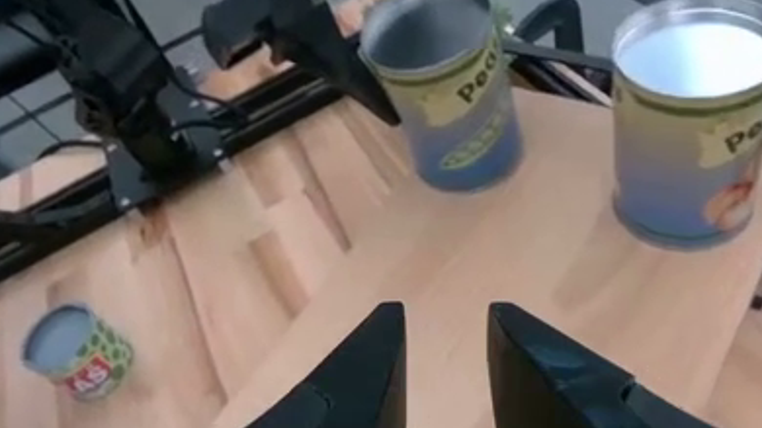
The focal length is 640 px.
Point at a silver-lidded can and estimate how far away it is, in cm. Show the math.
Pixel: (75, 350)
Edge pixels: (39, 322), (117, 385)
Apparent span = √((117 - 39)² + (385 - 322)²) = 100 px
True span ≈ 8.2 cm
Depth = focal length × true span / apparent span = 640 × 8.2 / 100 = 52.5 cm
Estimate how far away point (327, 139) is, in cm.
67.2
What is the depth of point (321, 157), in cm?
65.6
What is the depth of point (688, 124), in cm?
25.1
